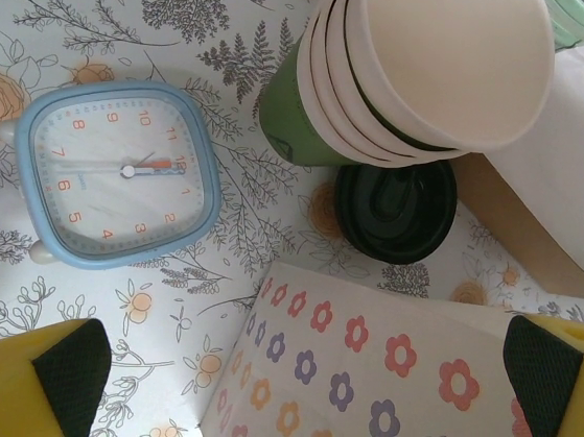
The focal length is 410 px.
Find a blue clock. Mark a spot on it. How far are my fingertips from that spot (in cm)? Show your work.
Where the fingertips would meet: pixel (306, 336), depth ≈ 9.4 cm
Blue clock: pixel (117, 174), depth ≈ 20.8 cm
Forward = object depth - fingertip depth = 20.8 - 9.4 = 11.4 cm
Right of the fingertips ≈ -9.4 cm
Down from the fingertips ≈ -4.1 cm
Total distance = √(forward² + right² + down²) = √(11.4² + (-9.4)² + (-4.1)²) = 15.3 cm
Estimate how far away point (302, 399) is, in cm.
16.8
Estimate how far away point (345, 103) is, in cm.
15.2
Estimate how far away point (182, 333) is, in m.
0.246
